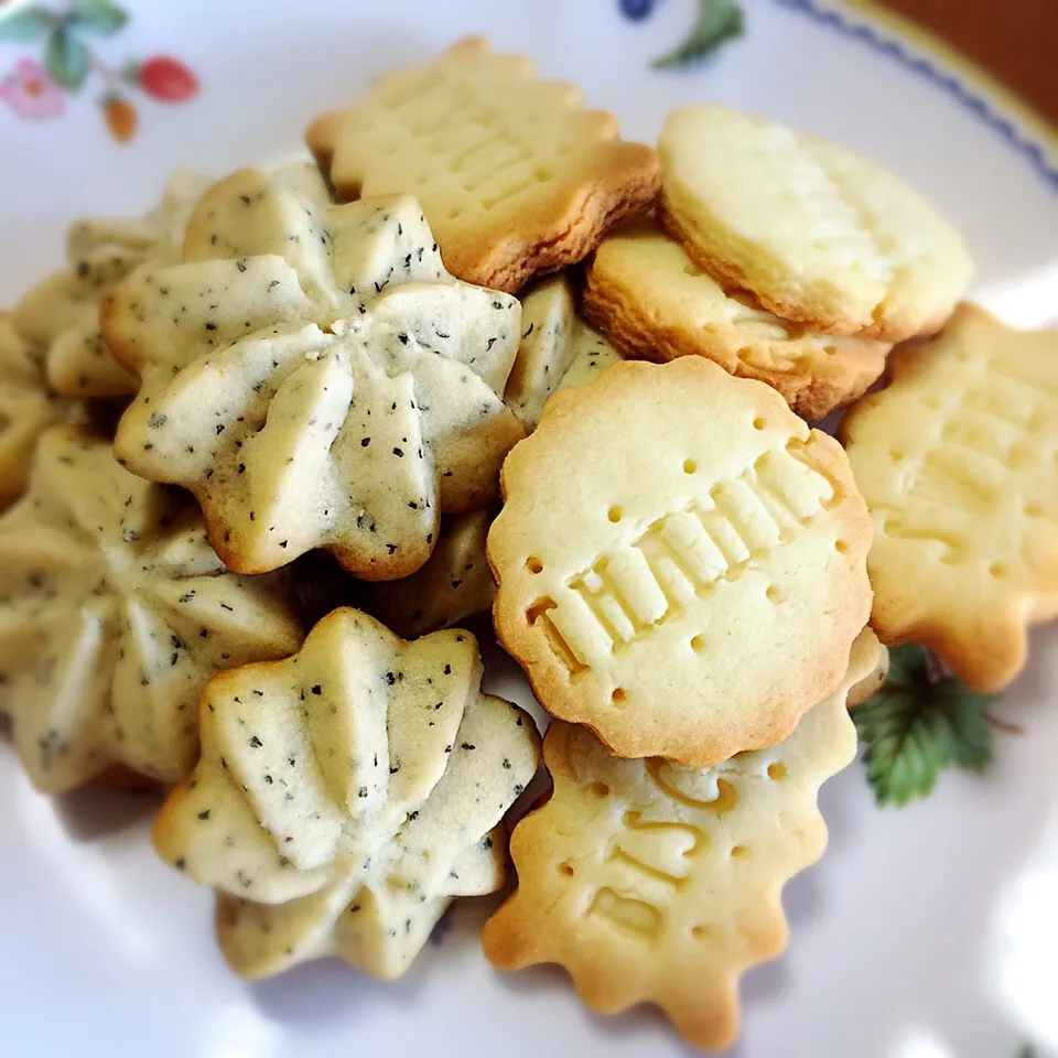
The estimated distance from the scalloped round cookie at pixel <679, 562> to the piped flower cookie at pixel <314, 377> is 1.9 inches.
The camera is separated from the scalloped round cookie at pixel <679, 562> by 7.6 inches.
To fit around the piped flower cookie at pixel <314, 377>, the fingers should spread 1.8 inches.
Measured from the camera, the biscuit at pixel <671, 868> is 7.7 inches away.
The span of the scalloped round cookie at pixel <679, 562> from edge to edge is 1.9 inches.
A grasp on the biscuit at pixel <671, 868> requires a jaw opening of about 1.7 inches.
